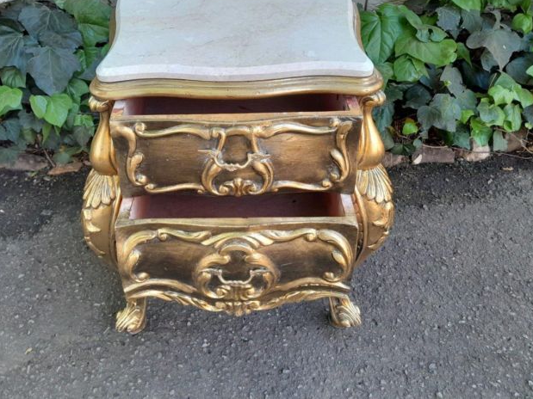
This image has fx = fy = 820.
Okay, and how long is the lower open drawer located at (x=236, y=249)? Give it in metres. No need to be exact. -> Somewhere around 0.6 m.
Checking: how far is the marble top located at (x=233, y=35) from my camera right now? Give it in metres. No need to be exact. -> About 1.9 m from the camera.
